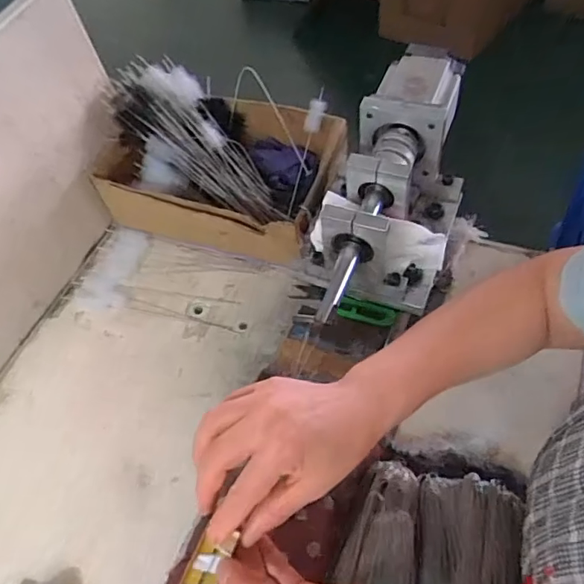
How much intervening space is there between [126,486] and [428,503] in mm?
295

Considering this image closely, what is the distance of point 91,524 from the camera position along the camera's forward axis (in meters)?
0.513

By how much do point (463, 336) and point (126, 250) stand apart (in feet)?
1.534

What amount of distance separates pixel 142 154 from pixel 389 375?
0.473m

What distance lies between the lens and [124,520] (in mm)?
510

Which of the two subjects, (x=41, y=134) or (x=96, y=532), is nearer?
(x=96, y=532)

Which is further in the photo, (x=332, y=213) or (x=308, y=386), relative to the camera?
(x=332, y=213)

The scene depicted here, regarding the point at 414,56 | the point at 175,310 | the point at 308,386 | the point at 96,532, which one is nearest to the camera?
the point at 308,386

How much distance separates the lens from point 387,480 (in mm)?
454

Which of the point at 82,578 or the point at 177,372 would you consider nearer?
the point at 82,578

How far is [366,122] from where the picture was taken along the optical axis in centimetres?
53.4

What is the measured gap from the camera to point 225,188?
2.130ft

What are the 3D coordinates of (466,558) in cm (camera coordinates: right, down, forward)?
(14.6, 22.2, 43.4)

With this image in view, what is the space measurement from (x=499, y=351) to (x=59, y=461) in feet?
1.460

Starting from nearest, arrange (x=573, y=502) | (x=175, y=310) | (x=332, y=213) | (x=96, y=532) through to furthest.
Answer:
(x=573, y=502)
(x=332, y=213)
(x=96, y=532)
(x=175, y=310)

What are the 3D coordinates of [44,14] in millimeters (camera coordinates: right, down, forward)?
(-261, -293, 549)

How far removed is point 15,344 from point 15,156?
22.0 cm

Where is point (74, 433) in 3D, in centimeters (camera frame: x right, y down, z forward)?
(-23.2, 15.2, 55.6)

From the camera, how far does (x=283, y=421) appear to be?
0.324 meters

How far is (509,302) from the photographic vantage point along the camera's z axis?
0.412m

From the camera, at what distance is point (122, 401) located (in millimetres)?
576

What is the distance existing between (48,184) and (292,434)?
18.27 inches

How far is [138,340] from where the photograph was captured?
621 mm
